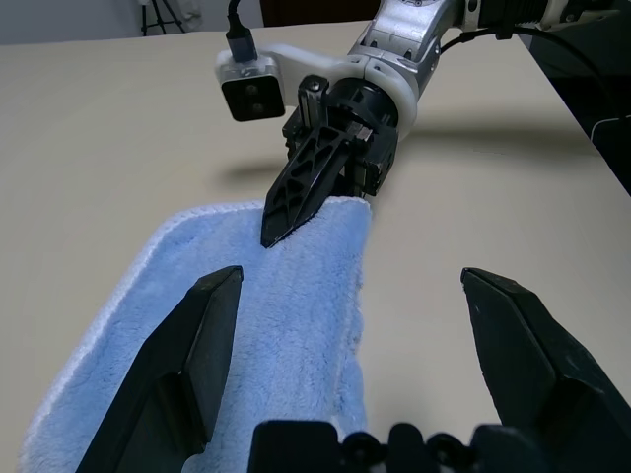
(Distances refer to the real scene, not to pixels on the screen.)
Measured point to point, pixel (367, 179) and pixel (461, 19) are 6 in apart.
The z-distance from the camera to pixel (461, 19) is 11 in.
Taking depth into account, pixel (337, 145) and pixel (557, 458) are 7 in apart.
